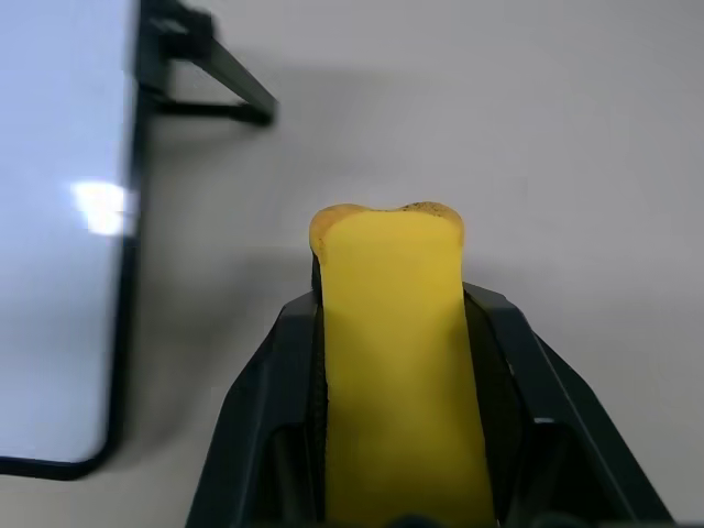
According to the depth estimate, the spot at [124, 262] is 10 cm from the camera.
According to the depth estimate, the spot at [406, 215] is 9 cm from the camera.
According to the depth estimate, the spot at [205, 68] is 12 cm from the camera.
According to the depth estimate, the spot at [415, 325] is 8 cm from the camera.
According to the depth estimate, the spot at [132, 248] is 11 cm from the camera.
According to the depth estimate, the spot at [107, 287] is 10 cm from the camera.
